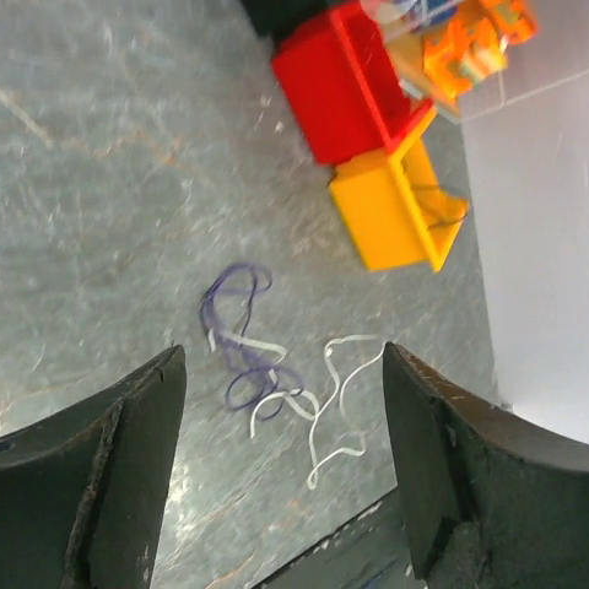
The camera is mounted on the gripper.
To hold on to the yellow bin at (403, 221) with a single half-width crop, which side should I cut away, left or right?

left

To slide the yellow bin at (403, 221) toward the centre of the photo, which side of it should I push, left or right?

right

